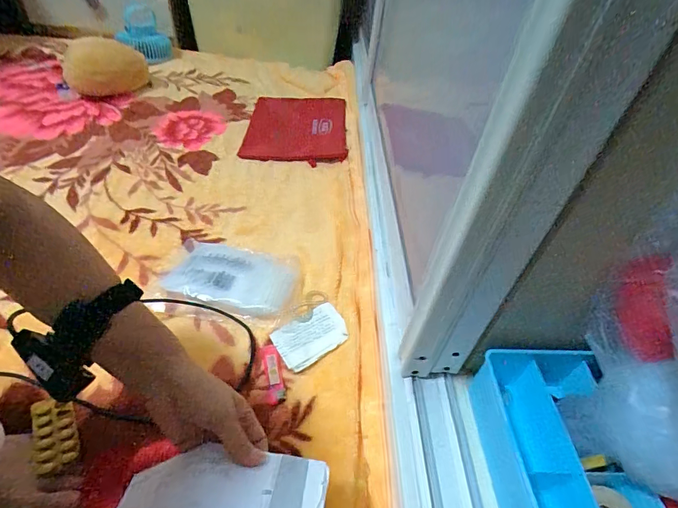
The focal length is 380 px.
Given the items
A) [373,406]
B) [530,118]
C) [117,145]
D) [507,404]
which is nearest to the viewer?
[530,118]

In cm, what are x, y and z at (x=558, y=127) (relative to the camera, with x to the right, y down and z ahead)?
(13.9, -8.0, 24.0)

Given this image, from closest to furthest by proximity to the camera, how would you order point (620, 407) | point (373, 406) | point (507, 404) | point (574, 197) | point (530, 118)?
1. point (530, 118)
2. point (574, 197)
3. point (620, 407)
4. point (507, 404)
5. point (373, 406)

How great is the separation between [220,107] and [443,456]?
0.95 m

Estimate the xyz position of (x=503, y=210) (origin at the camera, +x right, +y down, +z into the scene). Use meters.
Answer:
(0.124, -0.033, 0.286)

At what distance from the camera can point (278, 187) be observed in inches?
31.74

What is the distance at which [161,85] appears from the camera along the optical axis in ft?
3.54

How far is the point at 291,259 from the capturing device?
65.4cm

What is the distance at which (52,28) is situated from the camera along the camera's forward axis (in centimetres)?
117.2

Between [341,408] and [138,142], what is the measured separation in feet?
2.45

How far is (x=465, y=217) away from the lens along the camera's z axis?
0.981 ft

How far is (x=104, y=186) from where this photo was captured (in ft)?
2.48

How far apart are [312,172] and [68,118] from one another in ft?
2.03

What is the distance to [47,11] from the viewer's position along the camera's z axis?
121.0cm

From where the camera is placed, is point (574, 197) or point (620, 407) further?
point (620, 407)

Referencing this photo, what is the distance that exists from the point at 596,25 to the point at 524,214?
13.1 cm

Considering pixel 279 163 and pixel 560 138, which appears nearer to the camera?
pixel 560 138

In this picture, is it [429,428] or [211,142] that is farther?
[211,142]

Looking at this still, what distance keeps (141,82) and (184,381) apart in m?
1.05

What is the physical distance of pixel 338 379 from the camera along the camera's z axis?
1.622 ft

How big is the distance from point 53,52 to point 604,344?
1.52 metres

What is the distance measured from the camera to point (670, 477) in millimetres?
307

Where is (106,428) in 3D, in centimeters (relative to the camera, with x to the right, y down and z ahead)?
(-26.5, 19.9, 43.1)
